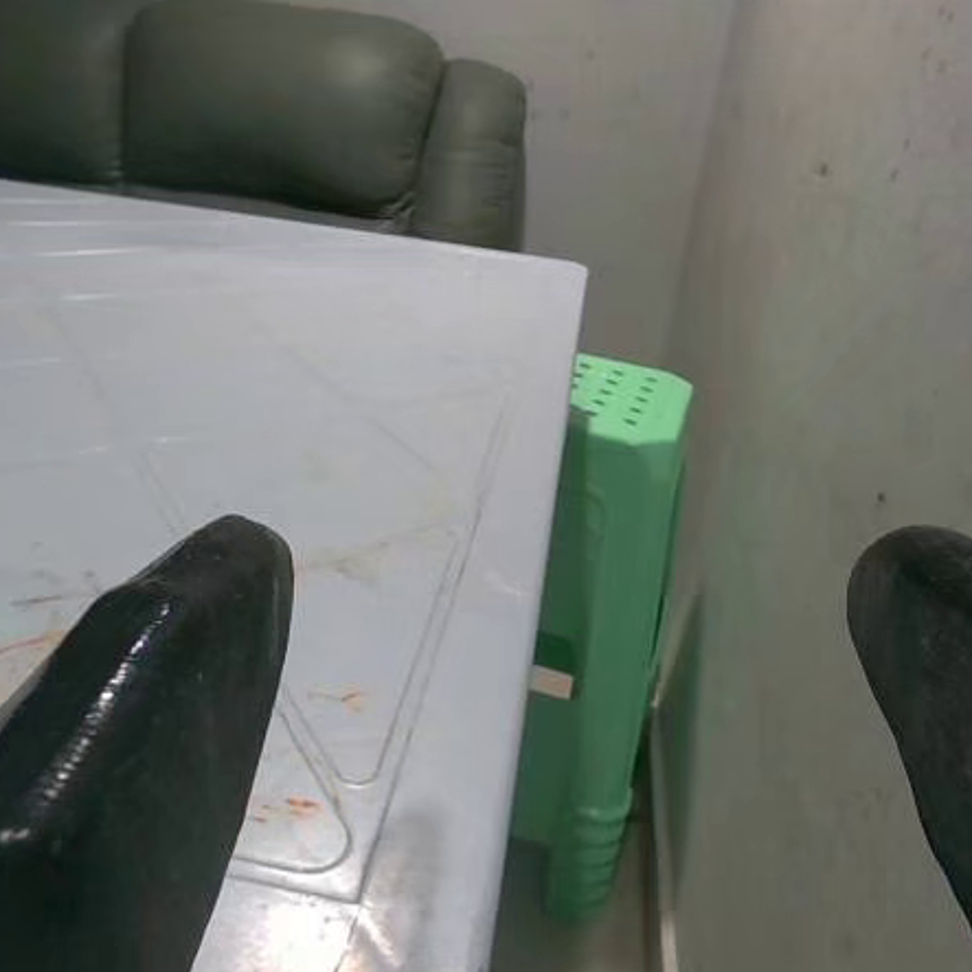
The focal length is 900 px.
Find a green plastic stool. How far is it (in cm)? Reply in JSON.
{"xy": [604, 615], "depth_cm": 94.2}
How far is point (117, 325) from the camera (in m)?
0.510
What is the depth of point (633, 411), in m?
0.944
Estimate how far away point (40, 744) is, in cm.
6.1
